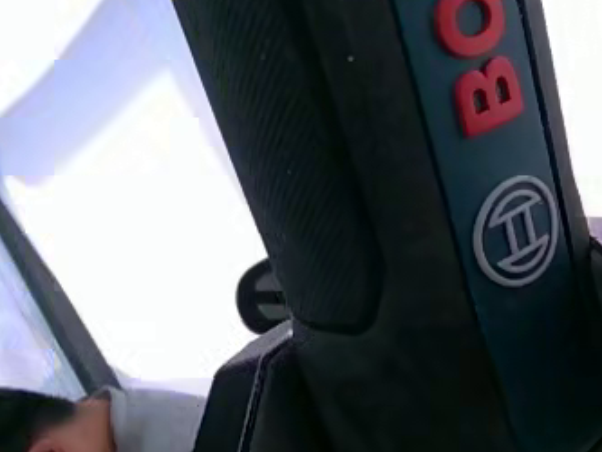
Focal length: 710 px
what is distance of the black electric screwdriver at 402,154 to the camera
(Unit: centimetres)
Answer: Its depth is about 6.1cm.
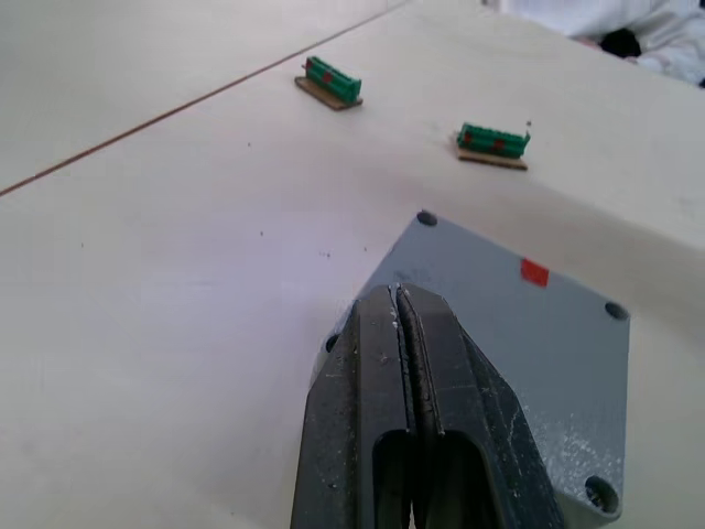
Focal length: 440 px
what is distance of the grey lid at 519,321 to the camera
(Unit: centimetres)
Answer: Its depth is about 12.8cm.
